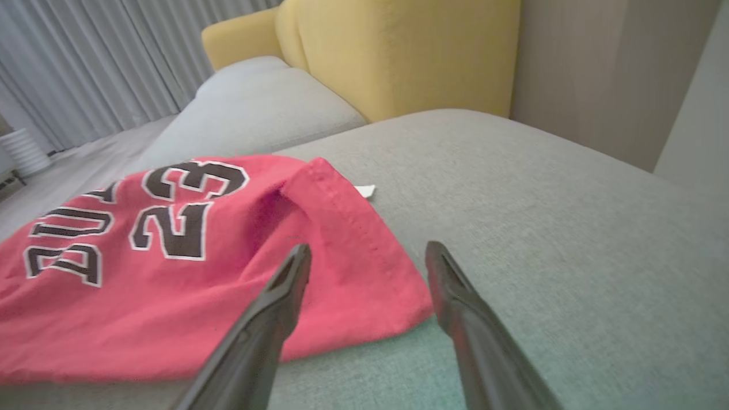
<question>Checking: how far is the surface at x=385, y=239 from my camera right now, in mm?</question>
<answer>The surface at x=385, y=239 sits about 161 mm away.</answer>
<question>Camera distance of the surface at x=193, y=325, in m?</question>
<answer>It's about 0.158 m away.</answer>
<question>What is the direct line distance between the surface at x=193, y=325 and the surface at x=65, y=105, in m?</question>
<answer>4.148 m or so.</answer>
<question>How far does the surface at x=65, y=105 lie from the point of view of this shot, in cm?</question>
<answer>Approximately 284.1 cm.</answer>
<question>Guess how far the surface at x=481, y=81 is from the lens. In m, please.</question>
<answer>The surface at x=481, y=81 sits about 0.603 m away.</answer>
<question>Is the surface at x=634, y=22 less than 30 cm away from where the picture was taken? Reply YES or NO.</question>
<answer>NO</answer>
